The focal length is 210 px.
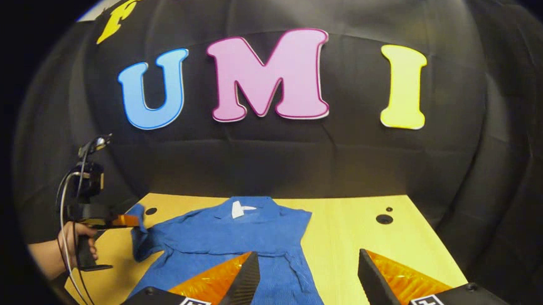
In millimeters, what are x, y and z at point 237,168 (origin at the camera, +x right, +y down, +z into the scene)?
(-119, 61, 692)

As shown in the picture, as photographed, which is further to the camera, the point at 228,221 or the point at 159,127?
the point at 159,127

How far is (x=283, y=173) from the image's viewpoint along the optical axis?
0.672m

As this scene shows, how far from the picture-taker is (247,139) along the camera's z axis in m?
0.641

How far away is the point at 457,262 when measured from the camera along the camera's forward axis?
487mm

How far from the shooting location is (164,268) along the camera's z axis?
36.7 cm

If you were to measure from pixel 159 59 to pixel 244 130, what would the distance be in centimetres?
45.6

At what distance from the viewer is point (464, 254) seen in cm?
46.7

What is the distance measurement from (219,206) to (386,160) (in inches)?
23.72

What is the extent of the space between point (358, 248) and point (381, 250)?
0.206ft

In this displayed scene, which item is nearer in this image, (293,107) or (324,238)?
(324,238)

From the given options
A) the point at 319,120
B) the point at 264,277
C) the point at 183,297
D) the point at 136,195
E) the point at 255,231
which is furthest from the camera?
the point at 136,195

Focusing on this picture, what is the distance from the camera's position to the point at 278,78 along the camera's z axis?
0.541 meters

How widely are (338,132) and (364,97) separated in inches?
5.77

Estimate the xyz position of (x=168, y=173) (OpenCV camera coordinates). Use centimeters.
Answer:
(-43.0, 8.4, 75.1)

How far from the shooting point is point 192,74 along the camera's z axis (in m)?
0.581

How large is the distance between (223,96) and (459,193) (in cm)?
102.0

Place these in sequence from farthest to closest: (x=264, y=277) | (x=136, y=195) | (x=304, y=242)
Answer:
(x=136, y=195), (x=304, y=242), (x=264, y=277)

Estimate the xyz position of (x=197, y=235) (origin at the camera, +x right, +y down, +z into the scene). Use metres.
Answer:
(-0.231, 0.265, 0.522)

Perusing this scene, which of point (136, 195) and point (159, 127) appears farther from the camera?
point (136, 195)

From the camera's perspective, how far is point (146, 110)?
63.9 centimetres

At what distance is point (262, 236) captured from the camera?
490 mm

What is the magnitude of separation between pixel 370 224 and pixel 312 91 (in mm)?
472
